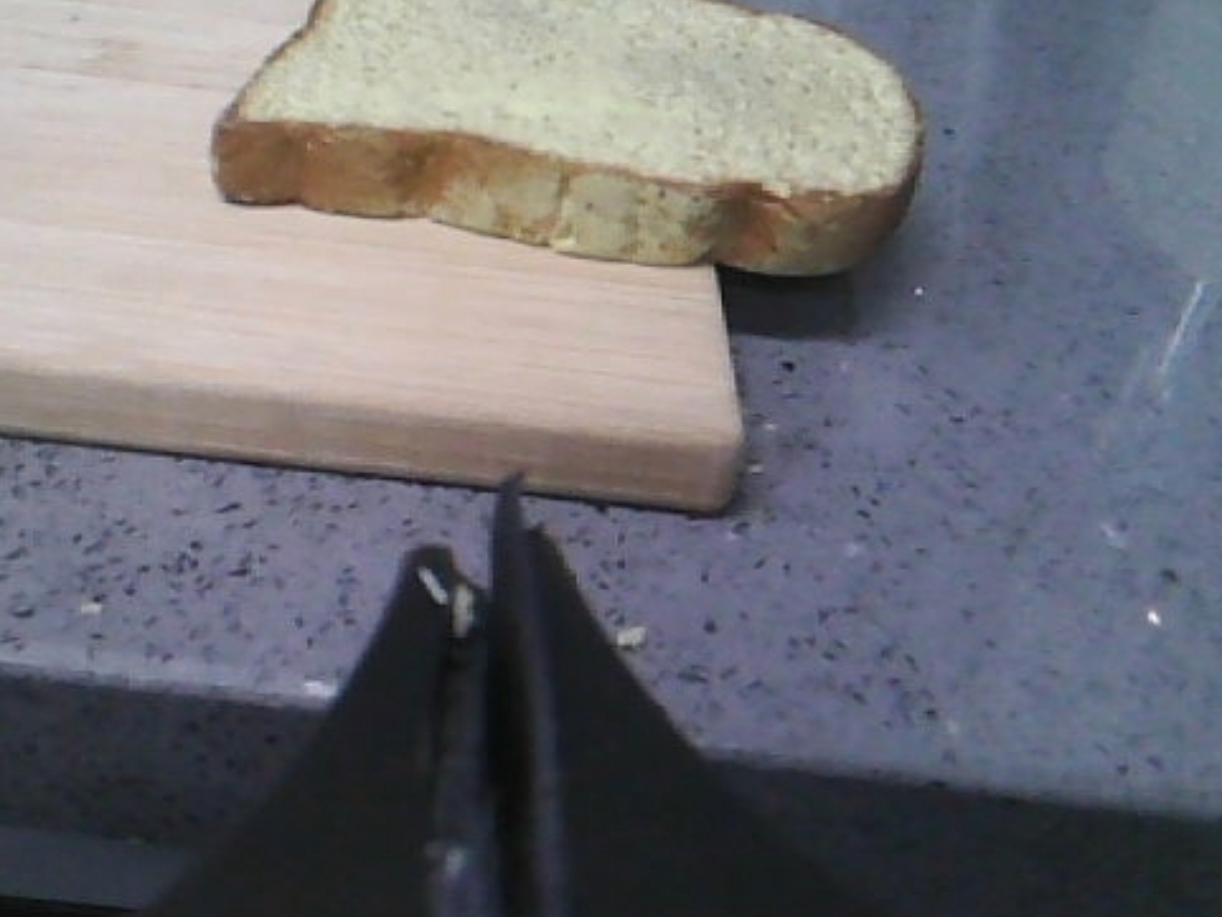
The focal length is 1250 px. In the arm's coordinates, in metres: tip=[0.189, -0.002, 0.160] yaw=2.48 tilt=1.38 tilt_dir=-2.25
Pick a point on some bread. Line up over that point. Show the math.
Bread: pixel (572, 110)
Going straight down, the gripper lands: below the picture
Gap right in the picture ≈ 0.021 m
Gap up in the picture ≈ 0.158 m
Picture right, in the arm's axes = (cos(yaw), sin(yaw)) = (cos(2.48), sin(2.48)) = (-0.789, 0.614)
Picture up, in the arm's axes = (-sin(yaw), cos(yaw)) = (-0.614, -0.789)
Move = gap right × picture right + gap up × picture up = 0.021 × (-0.789, 0.614) + 0.158 × (-0.614, -0.789) = (-0.114, -0.112) m
Target = tip + move = (0.189, -0.002) + (-0.114, -0.112) = (0.075, -0.114) m
Distance to move = √((-0.114)² + (-0.112)²) = 0.160 m
Lined up already (within 0.02 m)? 0.160 ≥ 0.02, so no
